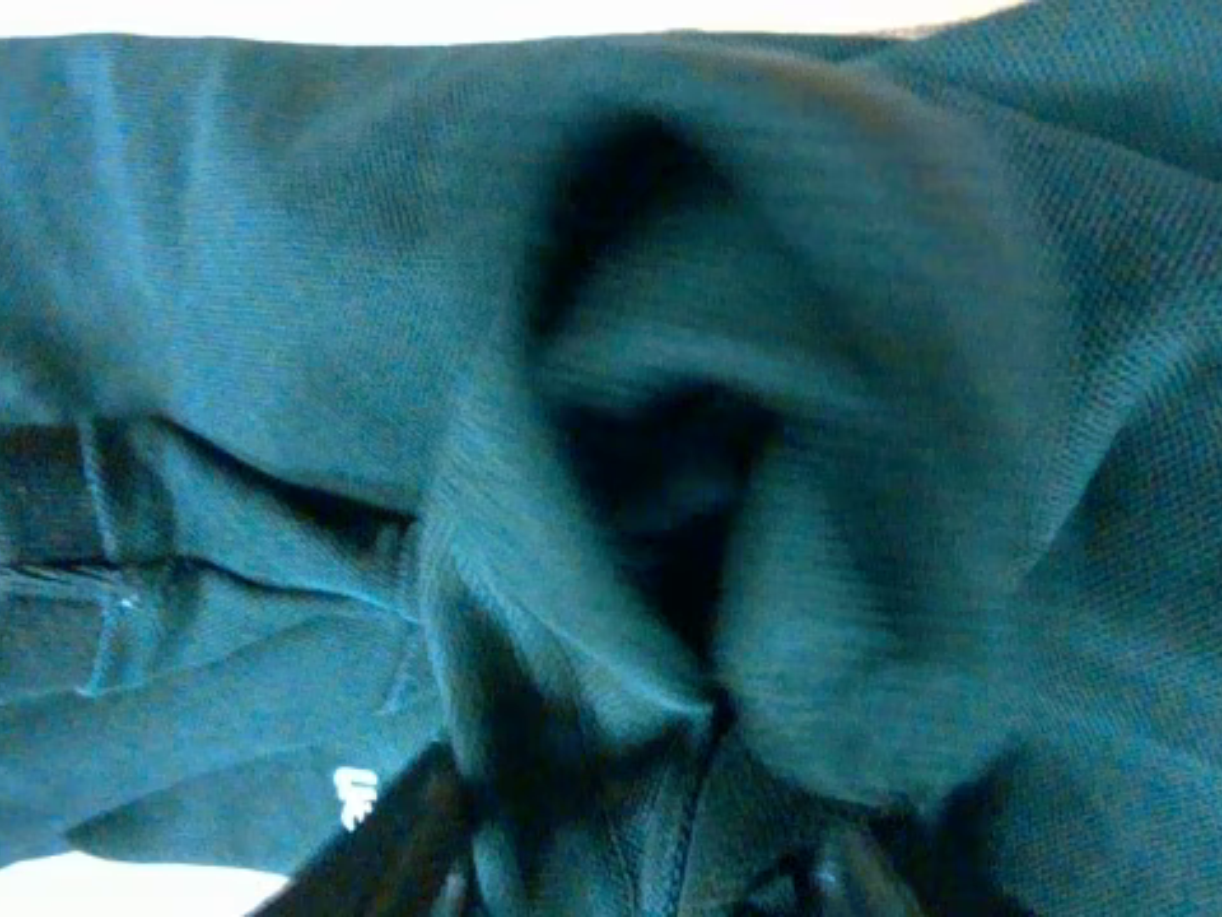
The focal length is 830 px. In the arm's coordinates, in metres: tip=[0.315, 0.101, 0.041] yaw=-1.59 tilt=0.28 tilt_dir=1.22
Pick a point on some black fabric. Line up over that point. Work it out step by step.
Black fabric: pixel (772, 424)
Spot straight below the gripper: (652, 759)
Offset right in the picture ≈ 0.010 m
Offset up in the picture ≈ 0.038 m
Picture right, in the arm's axes = (cos(yaw), sin(yaw)) = (cos(-1.59), sin(-1.59)) = (-0.019, -1.000)
Picture up, in the arm's axes = (-sin(yaw), cos(yaw)) = (1.000, -0.019)
Move = offset right · picture right + offset up · picture up = 0.010 · (-0.019, -1.000) + 0.038 · (1.000, -0.019) = (0.038, -0.011) m
New position = tip + move = (0.315, 0.101) + (0.038, -0.011) = (0.353, 0.090) m
Distance to move = √(0.038² + (-0.011)²) = 0.040 m
Lined up before the move (within 0.02 m)? 0.040 ≥ 0.02, so no
